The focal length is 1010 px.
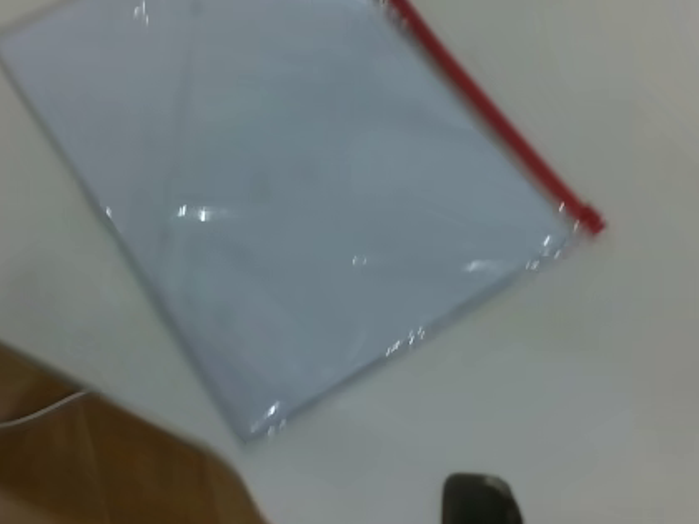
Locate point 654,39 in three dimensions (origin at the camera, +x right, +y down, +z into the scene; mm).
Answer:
(185, -136, 629)

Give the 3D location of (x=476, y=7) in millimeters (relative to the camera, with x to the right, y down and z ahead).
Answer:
(79, -159, 639)

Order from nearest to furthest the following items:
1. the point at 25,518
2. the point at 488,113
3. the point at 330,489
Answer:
the point at 330,489 < the point at 488,113 < the point at 25,518

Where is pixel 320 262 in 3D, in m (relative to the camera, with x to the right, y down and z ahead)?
(-0.016, 0.000, 0.567)

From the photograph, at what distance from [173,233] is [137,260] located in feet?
0.09

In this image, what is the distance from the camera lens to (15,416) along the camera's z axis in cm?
140.0

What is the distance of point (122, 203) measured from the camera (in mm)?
582

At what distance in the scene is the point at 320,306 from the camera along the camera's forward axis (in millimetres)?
556

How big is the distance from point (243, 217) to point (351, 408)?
0.422ft

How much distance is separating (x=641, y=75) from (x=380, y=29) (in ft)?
0.52

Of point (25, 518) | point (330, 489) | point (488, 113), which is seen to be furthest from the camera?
point (25, 518)

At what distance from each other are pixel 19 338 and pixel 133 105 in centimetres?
15.8

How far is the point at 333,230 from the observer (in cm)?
57.5

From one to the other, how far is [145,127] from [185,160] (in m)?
0.03

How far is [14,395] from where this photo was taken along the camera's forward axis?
140.9 centimetres

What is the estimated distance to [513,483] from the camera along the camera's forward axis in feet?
1.70

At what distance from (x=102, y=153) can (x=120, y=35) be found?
85 millimetres

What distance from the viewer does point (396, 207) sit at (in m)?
0.58

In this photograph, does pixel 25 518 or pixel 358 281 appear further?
pixel 25 518

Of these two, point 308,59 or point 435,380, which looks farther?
point 308,59

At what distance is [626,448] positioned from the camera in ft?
1.72

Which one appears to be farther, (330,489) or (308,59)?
(308,59)

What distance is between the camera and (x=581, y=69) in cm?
62.0
